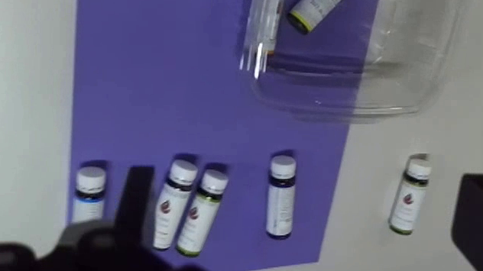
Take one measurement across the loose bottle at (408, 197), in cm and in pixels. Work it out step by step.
Physical size: about 9.0 cm
Edges: (398, 233), (423, 153)
Size in the image = sqrt((423 - 398)^2 + (233 - 153)^2) = 84 px
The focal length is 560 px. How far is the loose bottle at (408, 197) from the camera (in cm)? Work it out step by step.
Depth = focal length * physical size / size in the image = 560 * 9.0 / 84 = 60.0 cm
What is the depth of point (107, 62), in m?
0.433
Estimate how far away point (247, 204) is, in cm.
53.4
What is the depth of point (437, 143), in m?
0.590
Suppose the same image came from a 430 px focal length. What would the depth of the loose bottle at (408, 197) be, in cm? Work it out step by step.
Depth = focal length * physical size / size in the image = 430 * 9.0 / 84 = 46.1 cm
